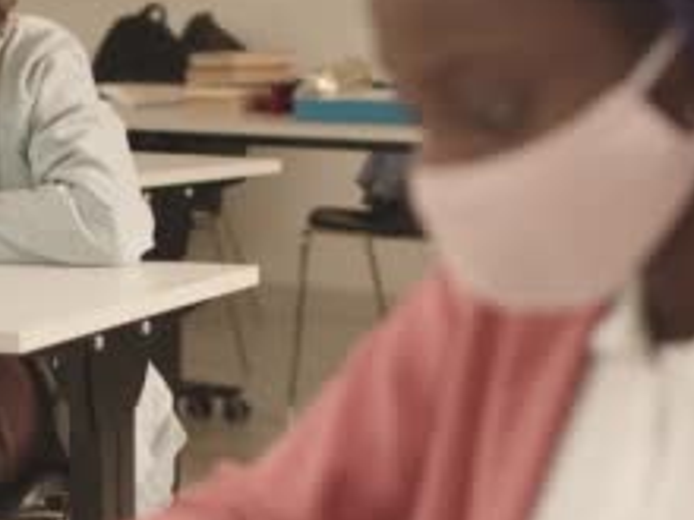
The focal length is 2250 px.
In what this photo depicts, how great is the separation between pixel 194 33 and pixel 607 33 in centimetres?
652

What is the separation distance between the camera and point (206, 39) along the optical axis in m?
7.54

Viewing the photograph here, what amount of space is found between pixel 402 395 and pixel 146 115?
444cm

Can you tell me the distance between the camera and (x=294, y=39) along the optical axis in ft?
25.8

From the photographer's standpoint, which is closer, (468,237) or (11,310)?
(468,237)

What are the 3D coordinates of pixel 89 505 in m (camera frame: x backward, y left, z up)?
(-2.92, 0.34, -0.32)

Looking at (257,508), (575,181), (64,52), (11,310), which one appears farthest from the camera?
(64,52)

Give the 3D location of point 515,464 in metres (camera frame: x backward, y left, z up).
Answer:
(-1.29, -0.10, -0.12)

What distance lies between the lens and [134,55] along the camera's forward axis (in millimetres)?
7437

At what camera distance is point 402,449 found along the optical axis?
140 cm

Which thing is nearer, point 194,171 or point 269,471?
point 269,471

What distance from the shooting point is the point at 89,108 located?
326 cm

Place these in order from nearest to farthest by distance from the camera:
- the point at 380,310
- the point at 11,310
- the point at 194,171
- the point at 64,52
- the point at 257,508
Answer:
1. the point at 257,508
2. the point at 11,310
3. the point at 64,52
4. the point at 194,171
5. the point at 380,310

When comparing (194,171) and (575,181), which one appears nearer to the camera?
(575,181)

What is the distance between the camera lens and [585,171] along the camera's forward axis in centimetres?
115

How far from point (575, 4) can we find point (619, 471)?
0.94 feet

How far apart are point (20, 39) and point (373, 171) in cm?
295

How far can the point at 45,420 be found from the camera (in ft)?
10.3

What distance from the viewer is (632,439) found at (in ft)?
4.14

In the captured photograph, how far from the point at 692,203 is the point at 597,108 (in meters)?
0.09

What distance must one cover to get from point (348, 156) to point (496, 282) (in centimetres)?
663

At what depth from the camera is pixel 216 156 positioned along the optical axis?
5529 mm

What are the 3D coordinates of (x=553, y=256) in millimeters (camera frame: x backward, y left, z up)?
(-1204, -109, 1)
